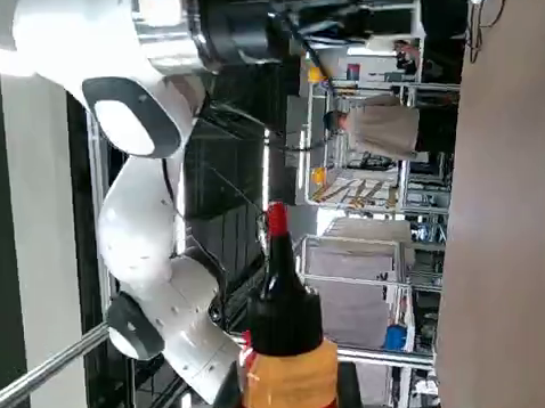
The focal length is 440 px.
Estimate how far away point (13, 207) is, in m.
2.618
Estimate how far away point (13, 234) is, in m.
2.651
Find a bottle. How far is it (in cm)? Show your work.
Location: (290, 370)
Edge pixels: (252, 349), (336, 349)
Apparent size = 336 - 252 = 84 px
True size: about 2.5 cm
Distance = focal length * true size / apparent size = 440 * 2.5 / 84 = 13.1 cm
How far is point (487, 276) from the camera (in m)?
0.791
